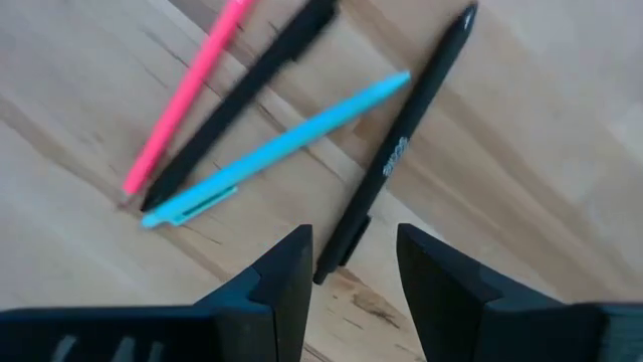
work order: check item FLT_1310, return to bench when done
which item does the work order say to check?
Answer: FLT_1310
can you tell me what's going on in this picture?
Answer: a black two-fingered gripper is over a wood-grain surface with a few pens in different colors lying on it.
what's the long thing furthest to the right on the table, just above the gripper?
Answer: a black pen
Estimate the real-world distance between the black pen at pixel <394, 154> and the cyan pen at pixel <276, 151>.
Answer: Approximately 56 mm
